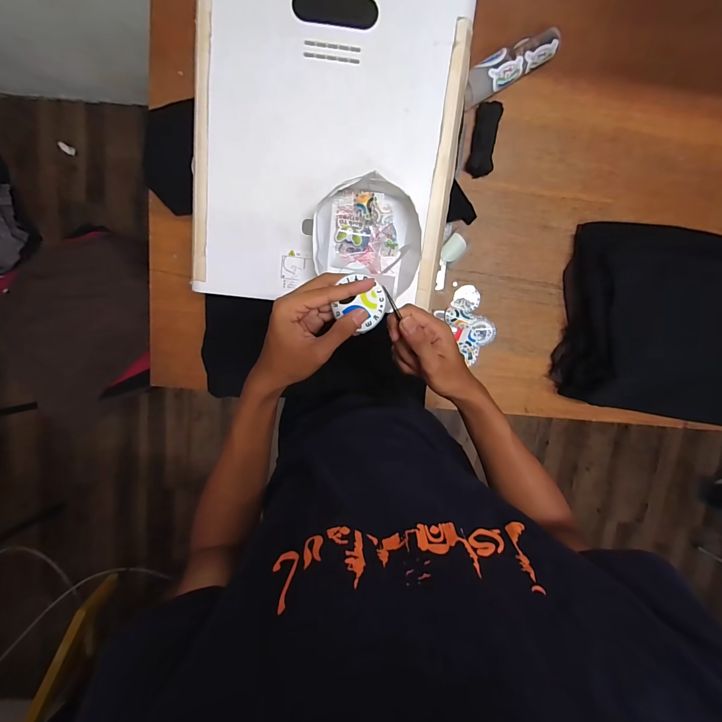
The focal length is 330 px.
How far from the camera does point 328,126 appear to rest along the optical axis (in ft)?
1.678

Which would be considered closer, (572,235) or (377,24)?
(377,24)

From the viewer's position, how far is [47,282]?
954 mm

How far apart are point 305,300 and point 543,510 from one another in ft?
1.250

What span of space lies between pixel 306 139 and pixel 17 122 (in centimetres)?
170.8

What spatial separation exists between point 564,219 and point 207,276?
2.340 feet

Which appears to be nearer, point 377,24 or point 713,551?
point 377,24

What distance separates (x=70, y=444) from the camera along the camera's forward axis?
4.380ft

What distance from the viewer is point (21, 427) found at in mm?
1473

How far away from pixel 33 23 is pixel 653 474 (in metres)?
3.227

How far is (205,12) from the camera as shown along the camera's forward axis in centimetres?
48.3

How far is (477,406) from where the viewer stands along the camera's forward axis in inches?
15.65

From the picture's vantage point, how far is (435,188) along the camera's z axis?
20.77 inches

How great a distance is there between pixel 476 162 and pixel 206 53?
0.493 metres

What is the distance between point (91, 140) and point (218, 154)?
1390 millimetres

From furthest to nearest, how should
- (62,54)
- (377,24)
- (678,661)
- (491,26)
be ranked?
(62,54) → (491,26) → (377,24) → (678,661)

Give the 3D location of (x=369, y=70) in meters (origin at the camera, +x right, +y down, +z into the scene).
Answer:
(0.012, -0.433, 0.498)

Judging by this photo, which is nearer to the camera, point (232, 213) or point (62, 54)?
point (232, 213)

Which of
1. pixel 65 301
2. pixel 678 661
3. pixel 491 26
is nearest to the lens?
pixel 678 661

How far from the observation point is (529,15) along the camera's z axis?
25.42 inches

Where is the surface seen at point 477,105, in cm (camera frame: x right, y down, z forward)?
(22.3, -48.9, 64.0)

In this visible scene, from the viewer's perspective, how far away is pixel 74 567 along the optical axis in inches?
64.08

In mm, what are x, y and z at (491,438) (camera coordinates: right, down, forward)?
(162, 95, 413)
